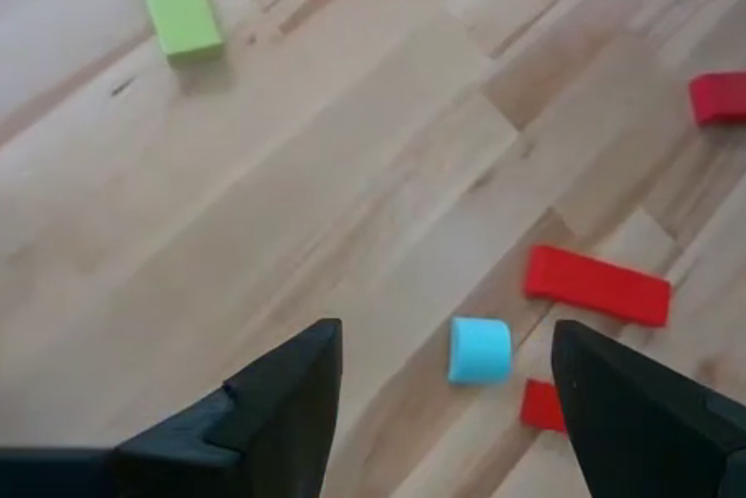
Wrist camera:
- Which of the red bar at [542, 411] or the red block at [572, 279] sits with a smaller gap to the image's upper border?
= the red block
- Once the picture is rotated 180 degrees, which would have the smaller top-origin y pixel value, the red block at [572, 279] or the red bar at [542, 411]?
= the red bar
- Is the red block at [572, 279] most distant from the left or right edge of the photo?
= left
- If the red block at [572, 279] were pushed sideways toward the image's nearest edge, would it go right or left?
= right
